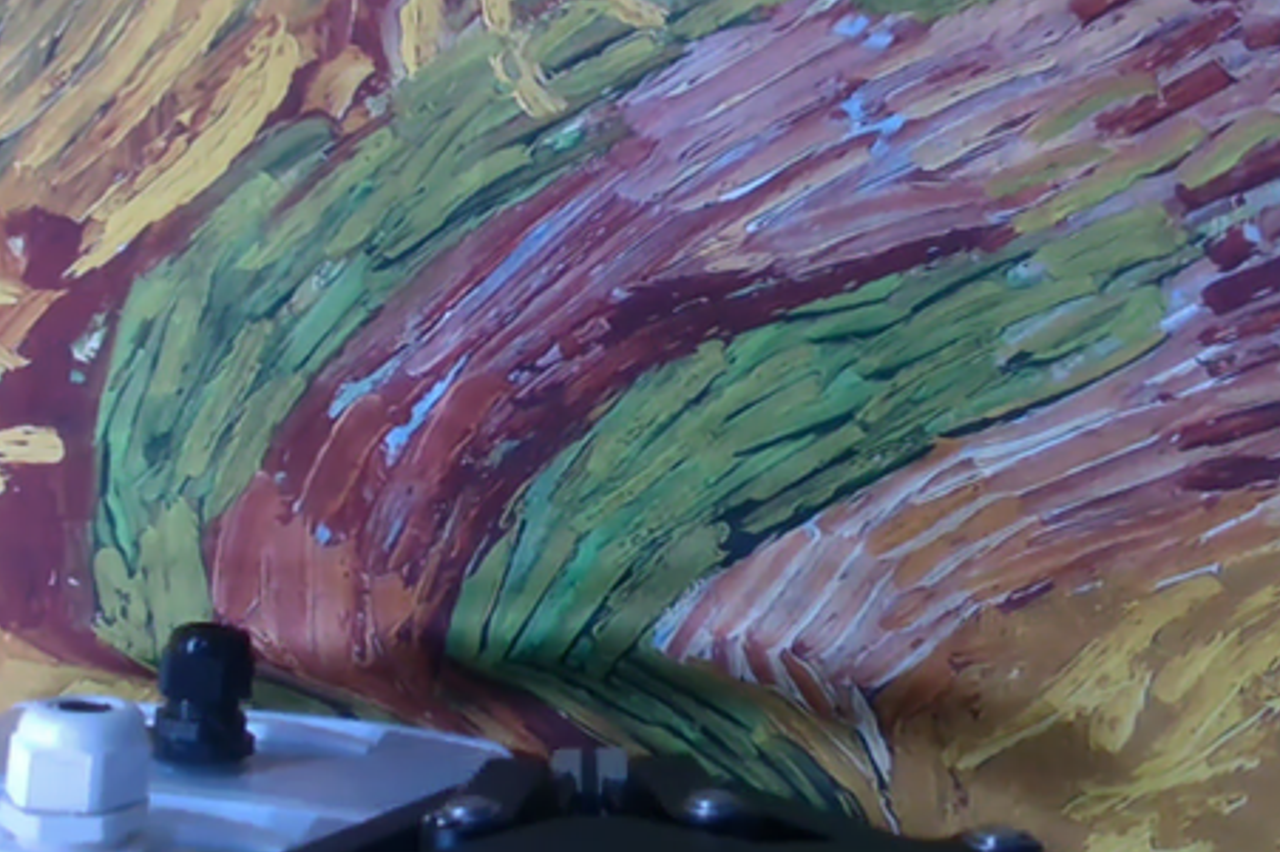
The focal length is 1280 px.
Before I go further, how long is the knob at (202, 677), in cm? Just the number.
3.7
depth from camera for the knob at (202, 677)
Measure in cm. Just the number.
34.5
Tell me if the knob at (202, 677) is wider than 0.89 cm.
yes
